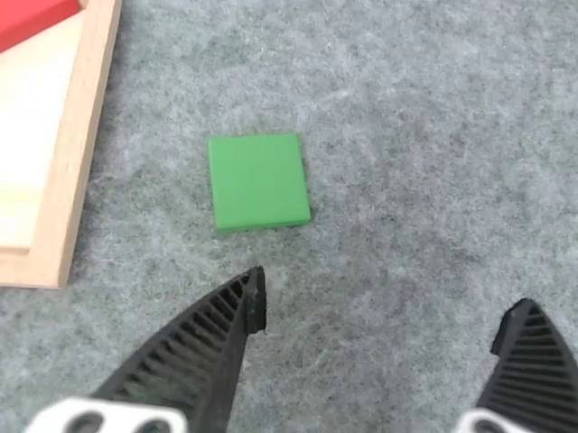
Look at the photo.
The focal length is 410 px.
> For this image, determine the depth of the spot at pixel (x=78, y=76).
Approx. 6.0 inches
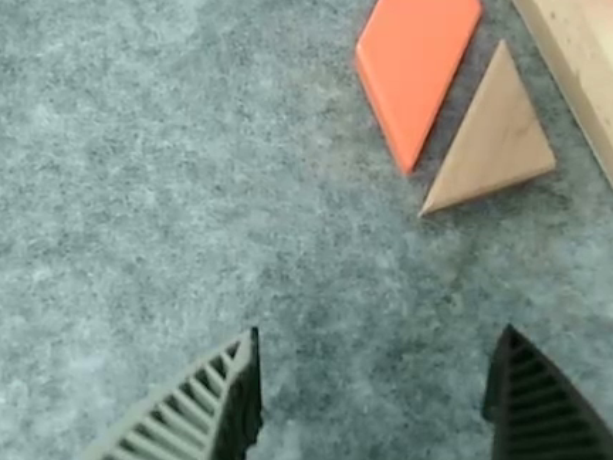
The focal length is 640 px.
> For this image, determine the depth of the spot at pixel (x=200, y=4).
Approx. 6.3 inches
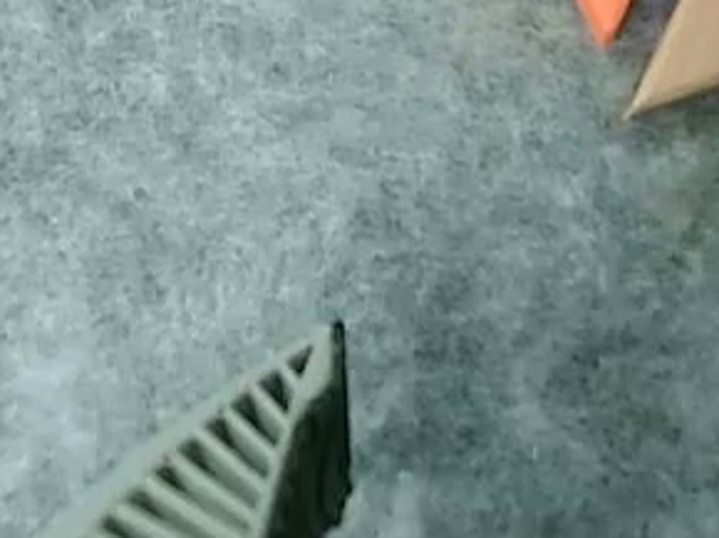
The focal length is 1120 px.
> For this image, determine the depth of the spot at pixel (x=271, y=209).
Approx. 5.6 inches
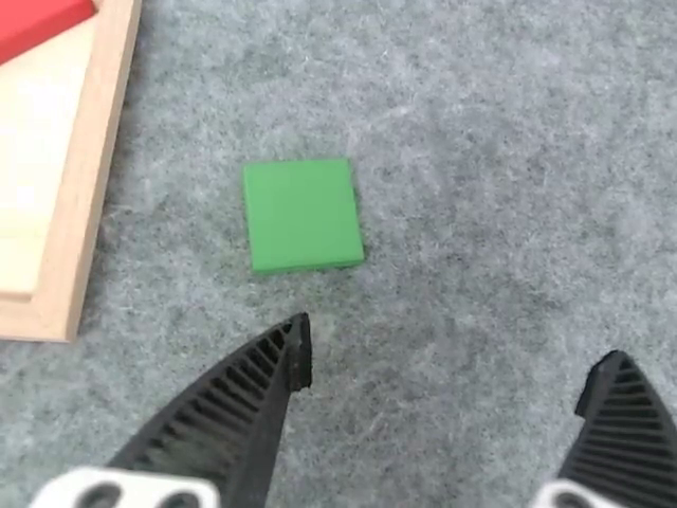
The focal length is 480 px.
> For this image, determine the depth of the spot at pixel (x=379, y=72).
Approx. 7.3 inches
